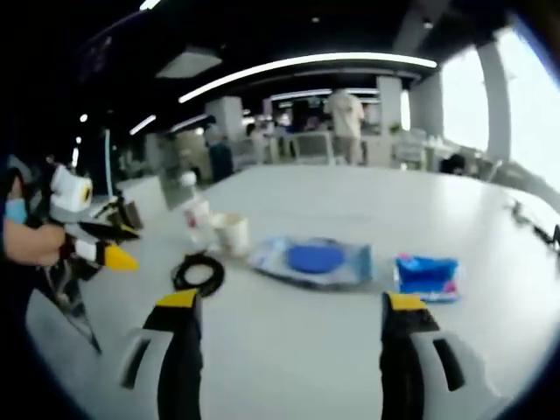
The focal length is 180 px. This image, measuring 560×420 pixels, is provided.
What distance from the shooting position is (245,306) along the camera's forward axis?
254 mm

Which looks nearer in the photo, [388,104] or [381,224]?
[381,224]

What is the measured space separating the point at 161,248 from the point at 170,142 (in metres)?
5.29

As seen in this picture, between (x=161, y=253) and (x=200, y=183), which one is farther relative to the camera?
(x=200, y=183)

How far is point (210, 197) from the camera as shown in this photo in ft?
2.39

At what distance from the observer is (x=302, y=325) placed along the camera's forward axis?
218mm

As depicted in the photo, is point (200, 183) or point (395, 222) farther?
point (200, 183)

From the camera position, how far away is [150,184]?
159.9 cm

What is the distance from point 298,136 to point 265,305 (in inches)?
82.27

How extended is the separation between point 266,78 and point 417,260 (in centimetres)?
550.3

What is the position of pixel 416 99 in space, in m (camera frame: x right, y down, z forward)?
(3.566, -3.187, 3.569)

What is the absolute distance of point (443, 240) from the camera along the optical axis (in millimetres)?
322

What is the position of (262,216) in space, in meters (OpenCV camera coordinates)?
(-0.073, 0.011, 0.526)

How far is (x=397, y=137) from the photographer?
2.53 m

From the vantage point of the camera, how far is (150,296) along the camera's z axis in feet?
0.85

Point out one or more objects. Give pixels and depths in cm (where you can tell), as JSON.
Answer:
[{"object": "cable", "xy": [199, 272]}, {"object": "blue packet", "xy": [427, 275], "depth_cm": 23.1}]

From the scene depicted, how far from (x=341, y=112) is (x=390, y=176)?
1881 millimetres

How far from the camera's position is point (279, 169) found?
3.435 feet
